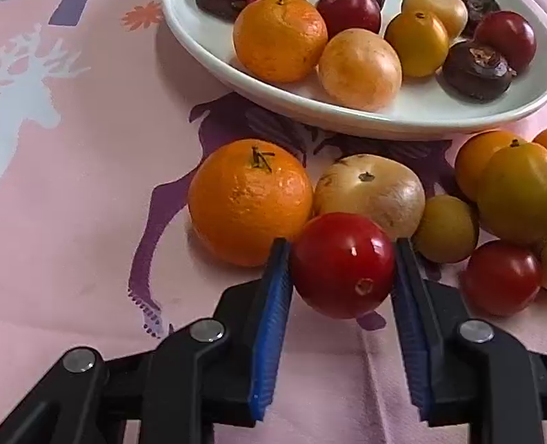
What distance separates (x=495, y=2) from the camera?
246 mm

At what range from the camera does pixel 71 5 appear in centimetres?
26.0

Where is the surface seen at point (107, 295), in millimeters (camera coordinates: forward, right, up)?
(150, -62, -29)

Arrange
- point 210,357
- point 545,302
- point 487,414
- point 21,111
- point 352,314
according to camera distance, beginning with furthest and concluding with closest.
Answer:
1. point 21,111
2. point 545,302
3. point 352,314
4. point 210,357
5. point 487,414

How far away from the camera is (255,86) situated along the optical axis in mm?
166

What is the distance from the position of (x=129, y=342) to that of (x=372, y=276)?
8.9cm

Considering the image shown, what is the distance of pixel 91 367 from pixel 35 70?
0.21 m

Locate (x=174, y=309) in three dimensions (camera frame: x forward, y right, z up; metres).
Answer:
(0.150, -0.036, -0.032)

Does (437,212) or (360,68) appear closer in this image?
(437,212)

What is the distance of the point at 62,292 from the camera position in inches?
5.82

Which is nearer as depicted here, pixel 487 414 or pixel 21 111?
pixel 487 414

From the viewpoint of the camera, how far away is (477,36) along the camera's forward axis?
0.716 ft

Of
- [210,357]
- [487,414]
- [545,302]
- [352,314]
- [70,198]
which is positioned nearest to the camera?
[487,414]

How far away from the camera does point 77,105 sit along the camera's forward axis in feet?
0.67

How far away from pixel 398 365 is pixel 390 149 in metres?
0.11

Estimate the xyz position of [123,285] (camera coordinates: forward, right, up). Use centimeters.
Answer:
(15.3, -5.7, -2.5)

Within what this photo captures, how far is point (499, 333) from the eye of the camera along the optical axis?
0.250 ft

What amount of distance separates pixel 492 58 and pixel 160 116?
0.18 meters

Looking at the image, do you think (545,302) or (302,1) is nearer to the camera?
(545,302)

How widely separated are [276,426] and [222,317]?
2.25 inches

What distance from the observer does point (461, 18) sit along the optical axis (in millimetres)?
221

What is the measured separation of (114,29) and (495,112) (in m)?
0.24

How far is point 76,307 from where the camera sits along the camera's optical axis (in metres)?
0.14
